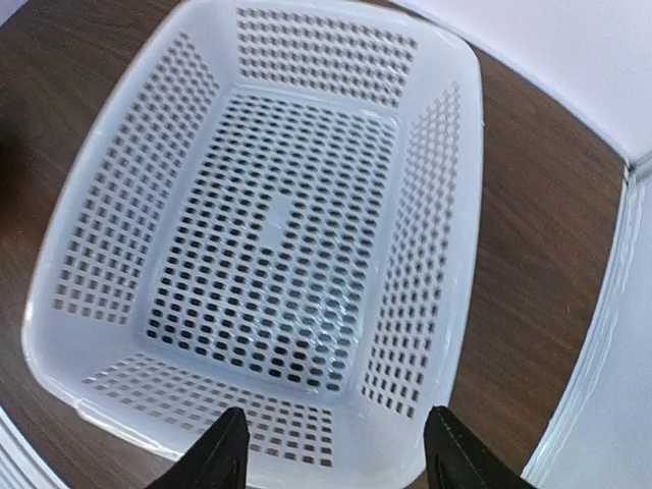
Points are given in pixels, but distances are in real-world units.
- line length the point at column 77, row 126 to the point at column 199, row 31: 196 millimetres
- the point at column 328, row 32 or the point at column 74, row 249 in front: the point at column 74, row 249
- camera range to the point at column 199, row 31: 257 millimetres
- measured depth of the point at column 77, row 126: 316 millimetres
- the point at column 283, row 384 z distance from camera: 256 millimetres
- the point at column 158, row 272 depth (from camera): 274 millimetres
